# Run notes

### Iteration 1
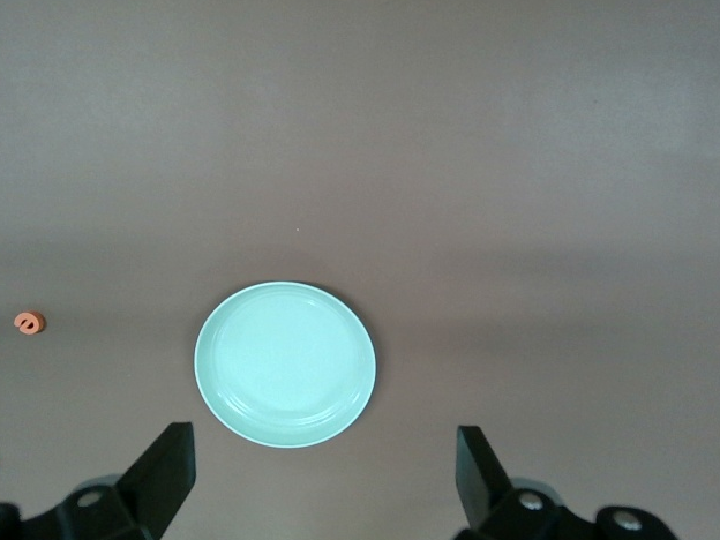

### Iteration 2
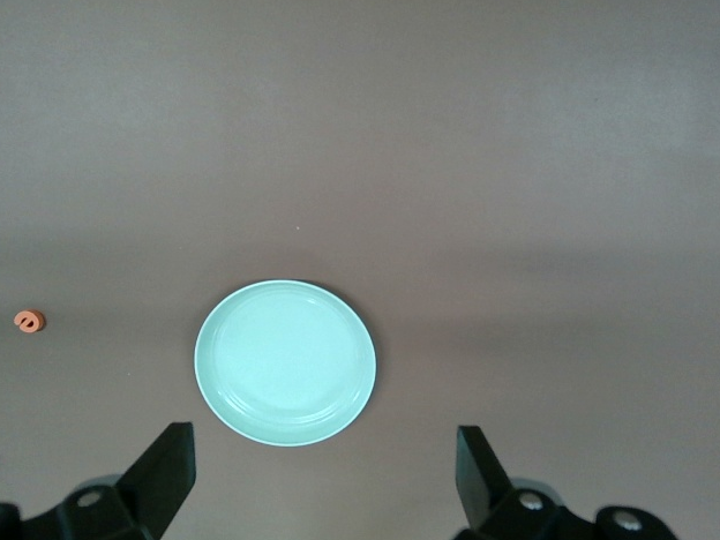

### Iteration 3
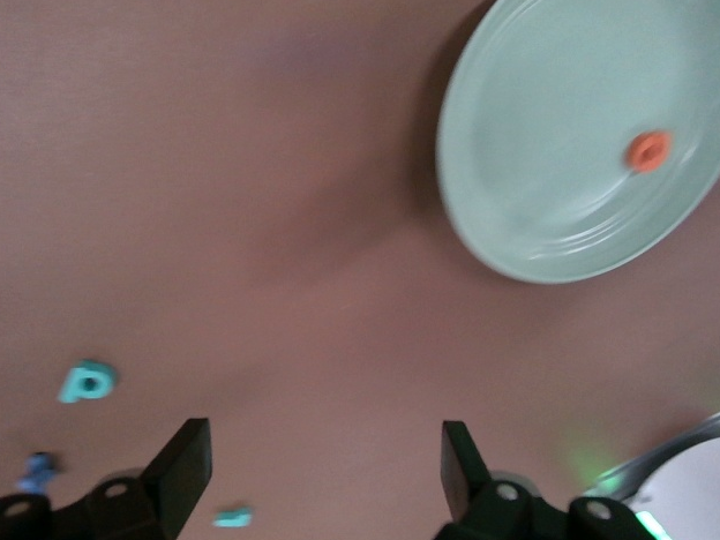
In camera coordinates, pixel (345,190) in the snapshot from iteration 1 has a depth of 46.6 centimetres.
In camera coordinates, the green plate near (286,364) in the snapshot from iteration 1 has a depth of 50.7 centimetres.
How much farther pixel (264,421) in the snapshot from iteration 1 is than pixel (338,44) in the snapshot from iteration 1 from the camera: 8.4 centimetres.
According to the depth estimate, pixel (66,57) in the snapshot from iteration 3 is 21.3 centimetres from the camera.
